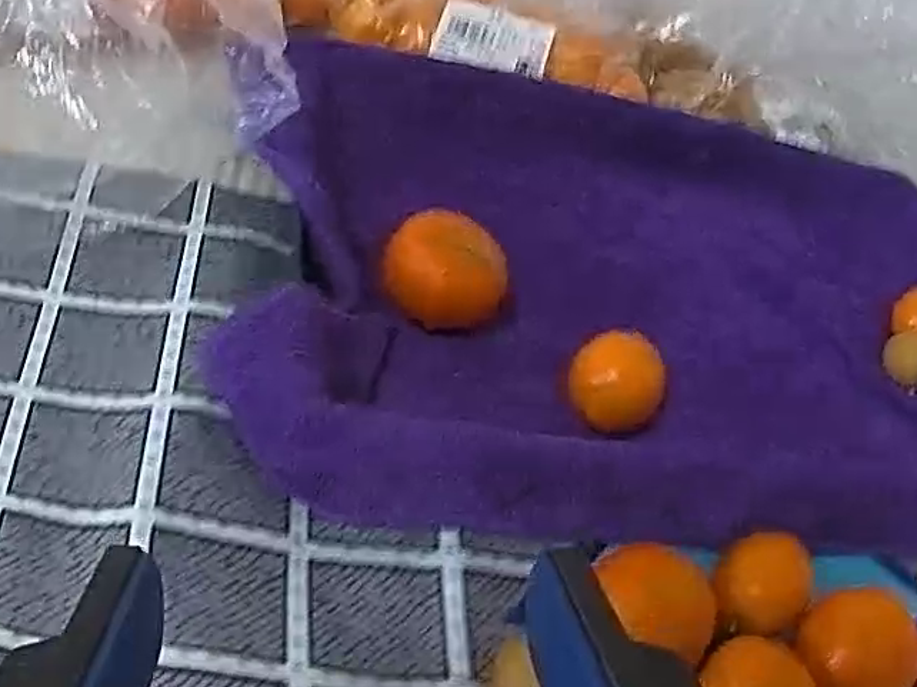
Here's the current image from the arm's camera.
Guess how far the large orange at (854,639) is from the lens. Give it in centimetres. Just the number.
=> 20.4
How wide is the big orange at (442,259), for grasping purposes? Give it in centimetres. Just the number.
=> 4.1
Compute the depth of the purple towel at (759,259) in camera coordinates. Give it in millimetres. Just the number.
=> 366
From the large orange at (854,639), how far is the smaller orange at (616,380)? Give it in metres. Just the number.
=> 0.107
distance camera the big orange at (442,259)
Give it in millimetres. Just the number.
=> 275
